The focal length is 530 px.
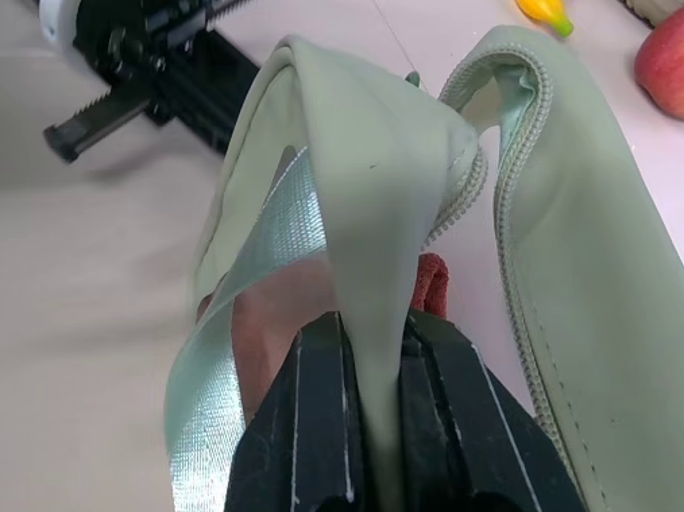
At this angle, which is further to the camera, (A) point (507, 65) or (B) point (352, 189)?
(A) point (507, 65)

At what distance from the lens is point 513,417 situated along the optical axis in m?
0.064

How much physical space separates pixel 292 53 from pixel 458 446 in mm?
83

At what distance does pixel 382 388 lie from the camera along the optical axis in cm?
7.0

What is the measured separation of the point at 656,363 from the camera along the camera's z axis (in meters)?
0.097

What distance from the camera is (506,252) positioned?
4.60 inches

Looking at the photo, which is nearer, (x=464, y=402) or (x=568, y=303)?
(x=464, y=402)

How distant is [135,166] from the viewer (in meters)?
0.250

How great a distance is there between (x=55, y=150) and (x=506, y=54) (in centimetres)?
16.4

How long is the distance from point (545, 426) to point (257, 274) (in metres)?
0.063

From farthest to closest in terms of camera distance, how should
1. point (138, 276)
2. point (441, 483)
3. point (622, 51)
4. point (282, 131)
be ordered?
1. point (622, 51)
2. point (138, 276)
3. point (282, 131)
4. point (441, 483)

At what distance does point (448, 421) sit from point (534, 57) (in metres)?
0.084

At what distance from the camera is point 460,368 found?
6.9cm

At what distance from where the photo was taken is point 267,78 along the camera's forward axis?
0.139m

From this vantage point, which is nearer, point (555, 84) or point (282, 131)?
point (555, 84)

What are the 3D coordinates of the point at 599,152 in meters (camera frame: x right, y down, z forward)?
(0.052, -0.021, 0.109)

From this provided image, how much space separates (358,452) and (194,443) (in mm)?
73

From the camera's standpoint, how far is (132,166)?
0.249m

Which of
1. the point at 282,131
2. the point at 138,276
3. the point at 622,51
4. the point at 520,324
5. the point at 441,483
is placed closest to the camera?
the point at 441,483

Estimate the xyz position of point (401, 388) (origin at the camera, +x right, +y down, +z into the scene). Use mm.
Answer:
(8, 17, 68)

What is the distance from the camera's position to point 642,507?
0.090 m

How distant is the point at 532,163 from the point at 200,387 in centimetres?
8.9

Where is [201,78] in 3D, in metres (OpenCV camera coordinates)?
(-0.057, -0.072, 0.214)
